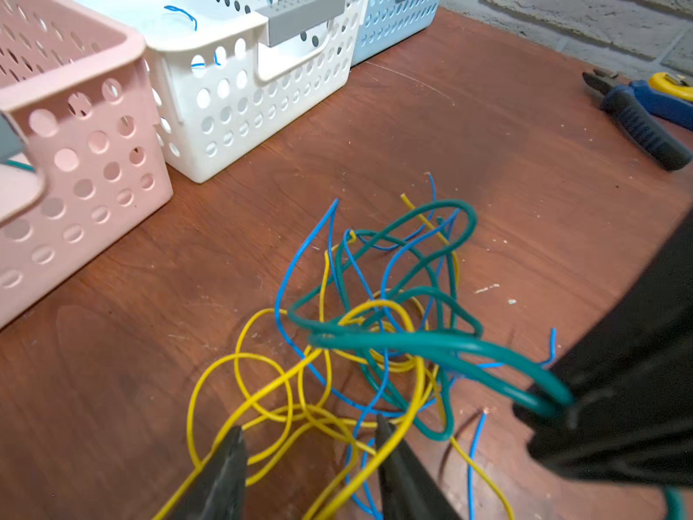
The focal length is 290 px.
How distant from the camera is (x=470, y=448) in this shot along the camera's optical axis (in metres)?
0.135

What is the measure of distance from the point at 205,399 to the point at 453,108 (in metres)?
0.316

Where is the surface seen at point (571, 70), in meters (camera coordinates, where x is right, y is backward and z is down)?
(0.277, -0.404, -0.221)

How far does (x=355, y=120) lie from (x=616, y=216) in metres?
0.217

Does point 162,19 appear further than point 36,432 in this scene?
Yes

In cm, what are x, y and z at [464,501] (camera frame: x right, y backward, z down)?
(4.7, -12.4, 9.3)

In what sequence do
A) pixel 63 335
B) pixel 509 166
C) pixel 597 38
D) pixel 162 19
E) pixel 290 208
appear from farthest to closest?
pixel 597 38
pixel 162 19
pixel 509 166
pixel 290 208
pixel 63 335

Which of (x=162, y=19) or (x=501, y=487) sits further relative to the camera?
(x=162, y=19)

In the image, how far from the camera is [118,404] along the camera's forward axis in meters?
0.113

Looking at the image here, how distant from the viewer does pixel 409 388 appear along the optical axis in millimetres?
143

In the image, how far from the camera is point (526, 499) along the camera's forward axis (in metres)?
0.129

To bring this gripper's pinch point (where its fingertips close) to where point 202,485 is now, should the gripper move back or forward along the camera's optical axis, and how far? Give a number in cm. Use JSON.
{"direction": "back", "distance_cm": 2.8}

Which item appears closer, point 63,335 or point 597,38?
point 63,335

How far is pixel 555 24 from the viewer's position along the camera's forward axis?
46.2cm

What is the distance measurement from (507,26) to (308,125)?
0.437 m

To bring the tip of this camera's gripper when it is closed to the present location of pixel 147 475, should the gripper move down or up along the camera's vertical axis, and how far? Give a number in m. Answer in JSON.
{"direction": "down", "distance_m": 0.026}

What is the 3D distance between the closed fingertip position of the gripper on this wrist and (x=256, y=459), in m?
0.041

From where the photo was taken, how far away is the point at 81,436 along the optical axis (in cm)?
10.4

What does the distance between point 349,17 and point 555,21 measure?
0.396m

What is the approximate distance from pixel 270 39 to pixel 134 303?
15.0 centimetres

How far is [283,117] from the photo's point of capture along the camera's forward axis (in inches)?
8.81

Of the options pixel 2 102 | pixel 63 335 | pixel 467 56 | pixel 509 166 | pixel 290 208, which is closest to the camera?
pixel 2 102

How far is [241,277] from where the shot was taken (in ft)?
0.514

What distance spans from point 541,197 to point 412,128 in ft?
0.380

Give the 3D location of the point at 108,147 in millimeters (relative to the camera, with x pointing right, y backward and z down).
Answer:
(-107, -120, -47)

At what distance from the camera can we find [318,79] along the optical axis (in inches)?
9.47

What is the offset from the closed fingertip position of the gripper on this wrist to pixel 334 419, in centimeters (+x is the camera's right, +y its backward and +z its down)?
(0.5, -3.5, 1.4)
